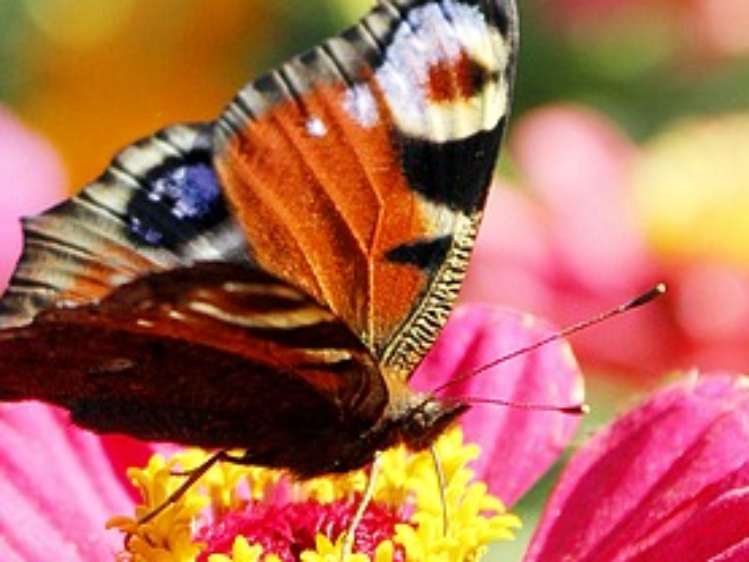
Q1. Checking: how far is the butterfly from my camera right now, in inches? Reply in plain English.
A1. Somewhere near 9.8in.

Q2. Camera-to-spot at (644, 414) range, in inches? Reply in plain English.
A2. Depth: 10.1in.

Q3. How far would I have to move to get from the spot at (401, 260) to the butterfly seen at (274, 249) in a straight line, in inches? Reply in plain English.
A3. Close to 0.3in.

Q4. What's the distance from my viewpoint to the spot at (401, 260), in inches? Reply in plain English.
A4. It's about 9.8in away.

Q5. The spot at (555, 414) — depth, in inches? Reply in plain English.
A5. It's roughly 10.4in from the lens.

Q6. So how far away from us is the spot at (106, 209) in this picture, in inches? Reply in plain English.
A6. It's 9.7in away.

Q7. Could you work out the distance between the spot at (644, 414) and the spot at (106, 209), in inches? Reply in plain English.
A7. Somewhere around 1.4in.

